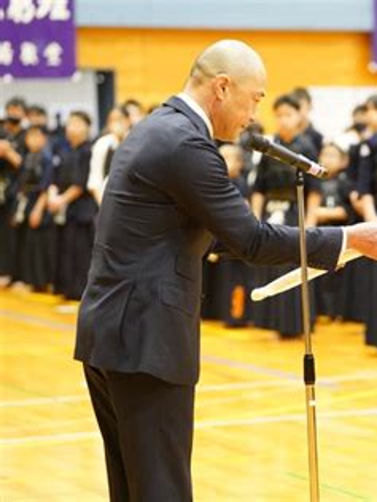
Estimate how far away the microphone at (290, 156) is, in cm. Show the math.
Edge pixels: (247, 137), (327, 174)
Real size parallel to the image plane ≈ 27.6 cm
Size in pixels = √((327 − 247)² + (174 − 137)²) = 88 px
Focal length ≈ 1400 px
Distance = focal length × real size ÷ size in pixels = 1400 × 27.6 ÷ 88 = 439.1 cm
